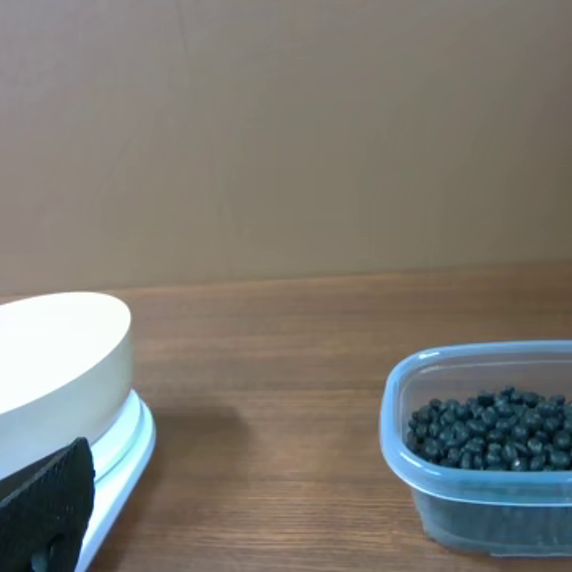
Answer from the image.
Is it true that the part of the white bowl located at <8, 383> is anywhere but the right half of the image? yes
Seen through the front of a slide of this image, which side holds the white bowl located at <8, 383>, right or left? left
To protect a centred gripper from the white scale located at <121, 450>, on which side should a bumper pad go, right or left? left
